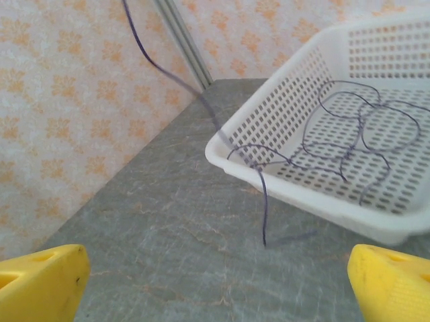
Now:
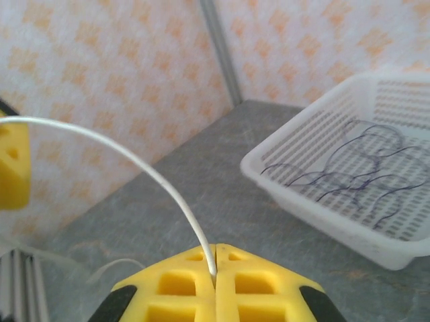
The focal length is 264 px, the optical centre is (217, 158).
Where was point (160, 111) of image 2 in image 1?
[121, 108]
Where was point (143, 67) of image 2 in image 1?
[91, 62]
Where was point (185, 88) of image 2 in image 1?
[145, 78]
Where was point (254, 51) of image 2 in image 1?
[212, 24]
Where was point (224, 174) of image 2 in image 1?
[198, 164]
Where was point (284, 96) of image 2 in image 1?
[252, 69]
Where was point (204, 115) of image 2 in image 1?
[172, 104]
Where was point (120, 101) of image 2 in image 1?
[73, 104]
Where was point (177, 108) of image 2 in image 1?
[140, 101]
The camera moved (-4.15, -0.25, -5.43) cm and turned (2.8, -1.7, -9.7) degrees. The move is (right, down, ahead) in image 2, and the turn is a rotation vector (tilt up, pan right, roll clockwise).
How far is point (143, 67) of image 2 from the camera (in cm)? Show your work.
Same point in image 1: (91, 62)
Lens distortion: small
Corrected for the turn = (91, 62) rotated by (-2.8, 1.7, 9.7) degrees = (119, 59)
Shift in x = 119 − 143 = -24 px
Pixels from centre = 119 − 217 = -98 px
Depth = (focal length × move right − pixels from centre × move ahead) ÷ shift = (264 × (-4.15) − (-98) × (-5.43)) ÷ (-24) = (-1095.6 − 532.14) ÷ (-24) = -1627.74 ÷ (-24) = 67.8 cm
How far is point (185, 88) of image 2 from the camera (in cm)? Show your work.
Same point in image 1: (145, 78)
Lens distortion: small
Corrected for the turn = (145, 78) rotated by (-2.8, 1.7, 9.7) degrees = (167, 82)
Shift in x = 167 − 185 = -18 px
Pixels from centre = 167 − 217 = -50 px
Depth = (focal length × move right − pixels from centre × move ahead) ÷ shift = (264 × (-4.15) − (-50) × (-5.43)) ÷ (-18) = (-1095.6 − 271.5) ÷ (-18) = -1367.1 ÷ (-18) = 75.9 cm
